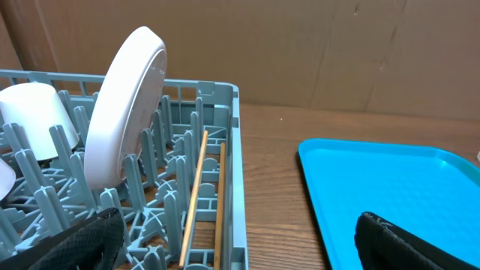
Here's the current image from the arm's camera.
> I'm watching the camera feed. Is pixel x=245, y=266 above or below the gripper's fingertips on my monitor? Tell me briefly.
In the 2D image, pixel x=245, y=266 is below the gripper's fingertips.
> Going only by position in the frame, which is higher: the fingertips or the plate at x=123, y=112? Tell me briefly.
In the frame, the plate at x=123, y=112 appears higher than the fingertips.
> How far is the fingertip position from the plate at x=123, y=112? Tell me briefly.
The separation between the fingertips and the plate at x=123, y=112 measures 0.149 metres.
